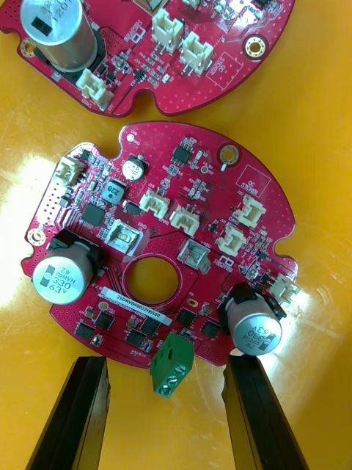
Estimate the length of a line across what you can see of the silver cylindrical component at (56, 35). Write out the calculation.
Physical size ≈ 1.7 cm
Opposite edges: (28, 35), (94, 35)
Size in the image = 94 - 28 = 66 px
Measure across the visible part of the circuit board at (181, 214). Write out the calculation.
Physical size ≈ 9.0 cm
Opposite edges: (78, 339), (239, 145)
Size in the image = √((239 - 78)² + (339 - 145)²) = 252 px
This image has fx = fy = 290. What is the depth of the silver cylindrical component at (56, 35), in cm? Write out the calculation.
Distance from the camera = focal length × physical size / size in the image = 290 × 1.7 / 66 = 7.5 cm
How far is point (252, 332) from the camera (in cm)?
8.9
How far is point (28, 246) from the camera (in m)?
0.103
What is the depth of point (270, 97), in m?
0.104
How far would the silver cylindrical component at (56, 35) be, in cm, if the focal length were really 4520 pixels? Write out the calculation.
Distance from the camera = focal length × physical size / size in the image = 4520 × 1.7 / 66 = 116.4 cm
